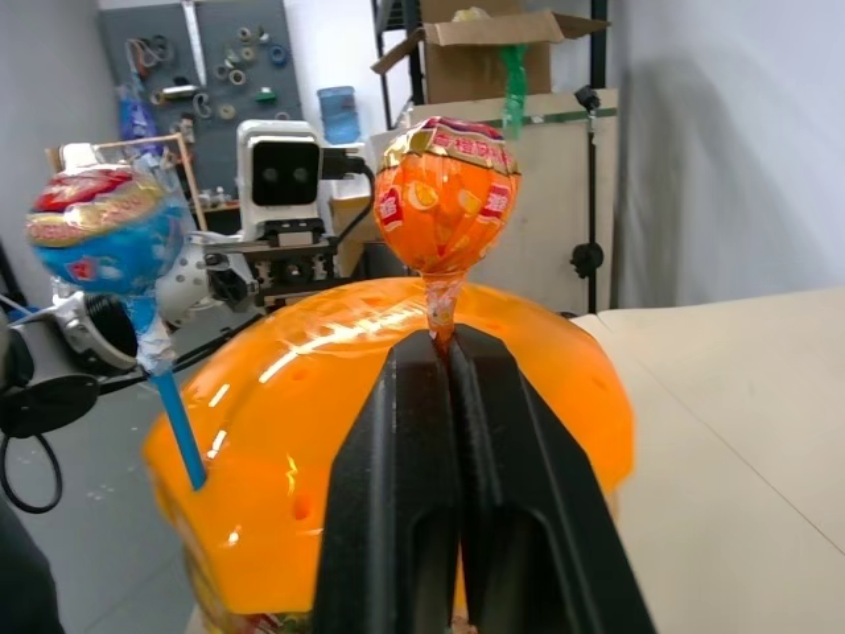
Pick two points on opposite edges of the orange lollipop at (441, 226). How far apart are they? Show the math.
Actual size ≈ 2.3 cm
Edges: (374, 193), (488, 249)
Size in pixels = √((488 - 374)² + (249 - 193)²) = 127 px
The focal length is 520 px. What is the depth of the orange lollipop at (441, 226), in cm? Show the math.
Depth = focal length · actual size / size in pixels = 520 · 2.3 / 127 = 9.4 cm
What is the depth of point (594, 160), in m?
1.030
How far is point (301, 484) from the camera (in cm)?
11.8
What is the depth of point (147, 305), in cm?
11.1
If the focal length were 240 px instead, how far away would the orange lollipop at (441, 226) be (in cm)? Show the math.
Depth = focal length · actual size / size in pixels = 240 · 2.3 / 127 = 4.3 cm
